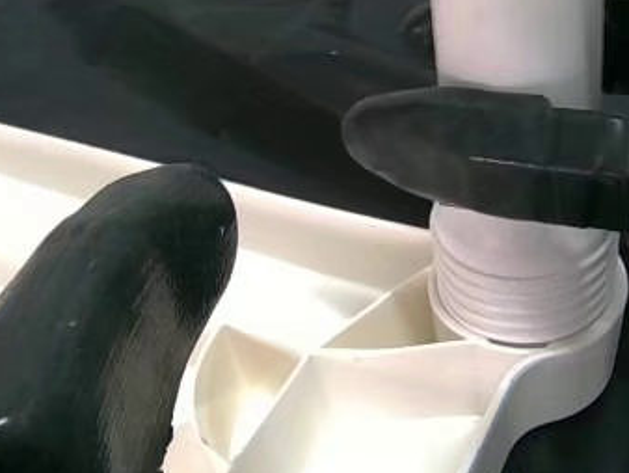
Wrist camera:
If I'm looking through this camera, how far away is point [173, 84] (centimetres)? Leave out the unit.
38.8
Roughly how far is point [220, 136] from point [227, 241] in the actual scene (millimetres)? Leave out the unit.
256
